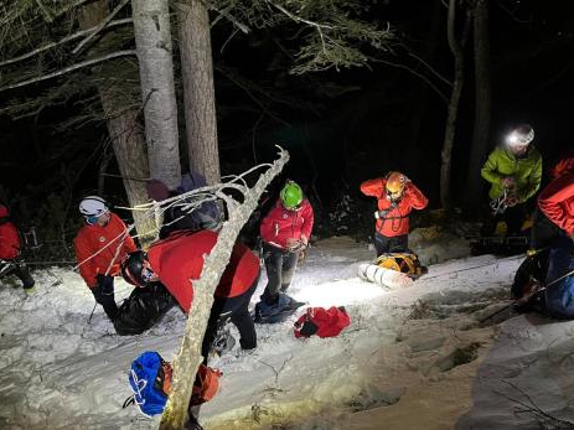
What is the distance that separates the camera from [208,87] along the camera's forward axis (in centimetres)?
756

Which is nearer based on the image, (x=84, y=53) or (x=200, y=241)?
(x=200, y=241)

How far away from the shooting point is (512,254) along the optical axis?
7.91m

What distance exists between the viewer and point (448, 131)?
11.7 metres

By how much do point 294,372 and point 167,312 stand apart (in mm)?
2836

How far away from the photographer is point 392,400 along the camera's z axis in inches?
166

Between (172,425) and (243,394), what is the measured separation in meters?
1.07

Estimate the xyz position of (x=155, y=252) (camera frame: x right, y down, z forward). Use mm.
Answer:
(-1269, 360, 4984)

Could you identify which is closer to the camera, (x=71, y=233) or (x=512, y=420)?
(x=512, y=420)

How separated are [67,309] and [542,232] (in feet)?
22.1

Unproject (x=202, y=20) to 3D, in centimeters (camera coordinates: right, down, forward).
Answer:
(-120, -279, 732)

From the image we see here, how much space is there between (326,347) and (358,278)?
2.77m

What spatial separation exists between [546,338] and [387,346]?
148 cm

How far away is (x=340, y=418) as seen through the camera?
4.10m

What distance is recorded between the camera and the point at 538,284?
17.3ft

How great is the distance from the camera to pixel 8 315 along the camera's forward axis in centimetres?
761

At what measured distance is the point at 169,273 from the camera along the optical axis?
4.87 m

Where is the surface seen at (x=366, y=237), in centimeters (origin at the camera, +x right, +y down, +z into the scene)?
(198, 56, 1252)

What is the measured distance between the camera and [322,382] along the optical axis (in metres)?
4.71

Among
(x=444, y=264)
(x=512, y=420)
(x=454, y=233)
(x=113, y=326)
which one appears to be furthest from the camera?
(x=454, y=233)

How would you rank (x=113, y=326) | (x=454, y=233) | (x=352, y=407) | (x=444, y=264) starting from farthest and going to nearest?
(x=454, y=233) → (x=444, y=264) → (x=113, y=326) → (x=352, y=407)

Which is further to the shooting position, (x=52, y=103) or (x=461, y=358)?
(x=52, y=103)

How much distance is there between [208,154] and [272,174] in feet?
12.6
